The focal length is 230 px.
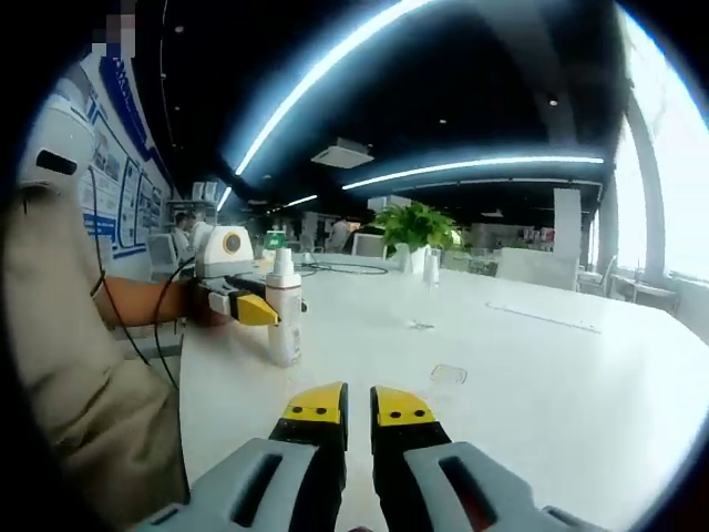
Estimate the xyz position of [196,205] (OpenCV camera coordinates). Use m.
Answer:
(-3.585, -1.455, 3.922)

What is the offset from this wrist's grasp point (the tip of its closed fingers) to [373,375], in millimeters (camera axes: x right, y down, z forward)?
(-3, 42, 83)

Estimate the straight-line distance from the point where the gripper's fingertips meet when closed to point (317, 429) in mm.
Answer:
69

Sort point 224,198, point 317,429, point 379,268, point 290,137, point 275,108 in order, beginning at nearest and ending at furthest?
1. point 317,429
2. point 379,268
3. point 275,108
4. point 290,137
5. point 224,198

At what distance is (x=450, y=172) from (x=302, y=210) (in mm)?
3501

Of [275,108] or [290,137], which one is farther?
[290,137]

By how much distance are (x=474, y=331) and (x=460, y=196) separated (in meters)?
5.256

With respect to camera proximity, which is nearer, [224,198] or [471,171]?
[471,171]

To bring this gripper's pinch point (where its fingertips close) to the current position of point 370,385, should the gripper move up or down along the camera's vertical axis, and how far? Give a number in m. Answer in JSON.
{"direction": "down", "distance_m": 0.044}

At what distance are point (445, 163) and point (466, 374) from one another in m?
4.269

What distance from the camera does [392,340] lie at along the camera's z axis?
29.5cm

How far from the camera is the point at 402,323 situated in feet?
1.207

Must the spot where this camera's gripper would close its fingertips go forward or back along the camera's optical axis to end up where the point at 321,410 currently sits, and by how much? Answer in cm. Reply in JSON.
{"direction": "back", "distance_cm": 5.0}

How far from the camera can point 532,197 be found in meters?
4.042

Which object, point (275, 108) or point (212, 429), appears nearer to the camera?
point (212, 429)

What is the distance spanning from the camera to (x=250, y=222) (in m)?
5.194

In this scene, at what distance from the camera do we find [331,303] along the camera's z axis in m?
0.464

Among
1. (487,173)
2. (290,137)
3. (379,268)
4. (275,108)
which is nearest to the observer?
(379,268)

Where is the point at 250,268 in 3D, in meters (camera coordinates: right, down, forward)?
(-0.154, -0.007, 0.291)

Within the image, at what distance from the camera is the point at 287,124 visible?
115.65 inches

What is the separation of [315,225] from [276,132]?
2607mm

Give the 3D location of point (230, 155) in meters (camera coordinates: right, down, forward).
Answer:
(-2.697, -2.382, 3.744)

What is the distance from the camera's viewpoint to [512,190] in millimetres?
4062

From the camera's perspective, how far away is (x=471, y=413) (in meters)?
0.147

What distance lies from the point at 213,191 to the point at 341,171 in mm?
2860

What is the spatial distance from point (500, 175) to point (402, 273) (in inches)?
163.84

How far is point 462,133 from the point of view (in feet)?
8.877
